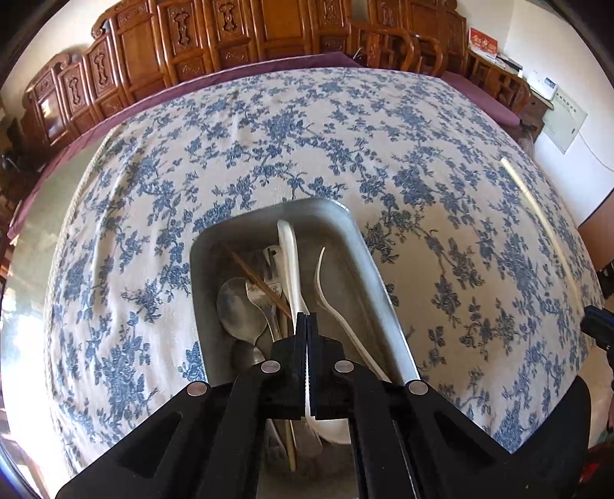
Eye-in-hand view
Operator: Okay, point (195, 95) versus point (470, 264): which one's closer to the camera?
[A] point (195, 95)
[B] point (470, 264)
Robot: [B]
Operator: what is distance of point (411, 276) to the camera
[A] 20.5 centimetres
[B] 32.9 centimetres
Robot: [A]
Operator: dist point (174, 227) to point (406, 228)?
[A] 15.3 centimetres
[B] 25.3 centimetres
[C] 9.2 centimetres
[D] 41.8 centimetres
Robot: [B]
Operator: How far does point (459, 292) lie from the point of view of this shot?
[A] 37.7 centimetres
[B] 19.6 centimetres
[C] 72.6 centimetres
[D] 139.9 centimetres
Robot: [B]
